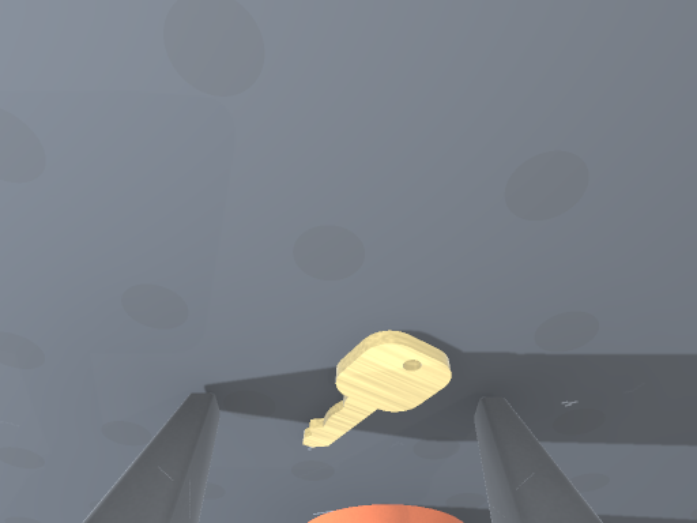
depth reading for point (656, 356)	10.1 cm
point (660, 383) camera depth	10.7 cm
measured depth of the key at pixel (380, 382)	10.1 cm
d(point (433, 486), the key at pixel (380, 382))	6.3 cm
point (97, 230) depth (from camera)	7.9 cm
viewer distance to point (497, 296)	8.9 cm
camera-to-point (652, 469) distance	13.5 cm
